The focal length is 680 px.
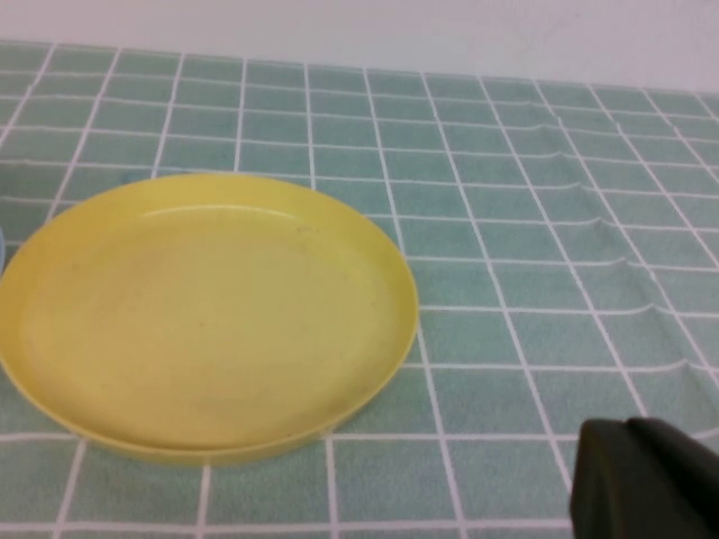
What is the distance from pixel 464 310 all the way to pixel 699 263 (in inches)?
6.37

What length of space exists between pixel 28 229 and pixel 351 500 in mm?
223

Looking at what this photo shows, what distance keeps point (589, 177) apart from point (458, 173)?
93mm

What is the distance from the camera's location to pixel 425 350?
0.326 meters

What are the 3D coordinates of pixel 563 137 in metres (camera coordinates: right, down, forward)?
(0.159, -0.105, 0.509)

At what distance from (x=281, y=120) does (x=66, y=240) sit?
189mm

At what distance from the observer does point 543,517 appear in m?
0.266

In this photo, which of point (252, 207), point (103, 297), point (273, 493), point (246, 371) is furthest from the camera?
point (252, 207)

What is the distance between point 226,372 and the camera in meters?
0.300

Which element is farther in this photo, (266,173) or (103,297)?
(266,173)

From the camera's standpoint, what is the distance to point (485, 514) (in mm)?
264

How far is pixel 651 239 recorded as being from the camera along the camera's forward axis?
421 millimetres

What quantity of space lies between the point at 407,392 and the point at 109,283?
153 mm

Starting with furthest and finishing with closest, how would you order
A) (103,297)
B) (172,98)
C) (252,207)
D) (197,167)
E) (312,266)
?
(172,98) > (197,167) > (252,207) > (312,266) > (103,297)

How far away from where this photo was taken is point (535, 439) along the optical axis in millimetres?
294

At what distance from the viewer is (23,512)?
0.790 ft

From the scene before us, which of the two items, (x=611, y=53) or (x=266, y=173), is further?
(x=611, y=53)

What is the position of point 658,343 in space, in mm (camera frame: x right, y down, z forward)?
(158, 34, 351)

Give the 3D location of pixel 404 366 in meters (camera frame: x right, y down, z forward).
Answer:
(0.025, 0.042, 0.316)

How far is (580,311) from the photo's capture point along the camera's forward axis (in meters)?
0.362

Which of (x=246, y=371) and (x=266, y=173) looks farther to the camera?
(x=266, y=173)

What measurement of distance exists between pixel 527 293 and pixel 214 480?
195 millimetres

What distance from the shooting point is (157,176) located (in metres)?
0.408
